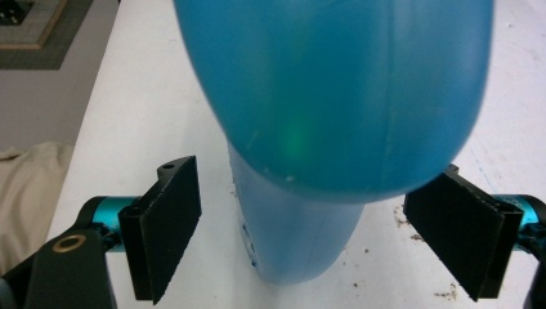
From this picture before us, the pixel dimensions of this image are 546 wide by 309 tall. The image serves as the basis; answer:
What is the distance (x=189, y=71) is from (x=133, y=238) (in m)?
0.21

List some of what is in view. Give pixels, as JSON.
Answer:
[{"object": "bottle", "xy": [335, 97]}]

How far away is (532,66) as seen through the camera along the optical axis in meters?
0.26

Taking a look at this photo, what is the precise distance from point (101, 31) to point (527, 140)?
1.60 m

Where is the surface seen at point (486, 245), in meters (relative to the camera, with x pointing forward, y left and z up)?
(0.069, -0.053, -0.023)

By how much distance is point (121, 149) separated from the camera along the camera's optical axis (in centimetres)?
20.6

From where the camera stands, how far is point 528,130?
224 millimetres

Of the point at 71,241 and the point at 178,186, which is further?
the point at 178,186

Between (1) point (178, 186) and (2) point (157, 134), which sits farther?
(2) point (157, 134)

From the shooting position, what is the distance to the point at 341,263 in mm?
171

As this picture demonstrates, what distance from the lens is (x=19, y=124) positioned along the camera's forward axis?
1042mm

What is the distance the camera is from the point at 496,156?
211mm

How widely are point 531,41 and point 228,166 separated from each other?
325mm

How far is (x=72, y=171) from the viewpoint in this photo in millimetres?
196

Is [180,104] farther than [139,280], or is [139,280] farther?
[180,104]

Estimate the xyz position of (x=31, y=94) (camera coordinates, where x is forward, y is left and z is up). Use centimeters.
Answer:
(111.4, 96.7, 23.9)

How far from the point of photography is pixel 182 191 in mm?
87
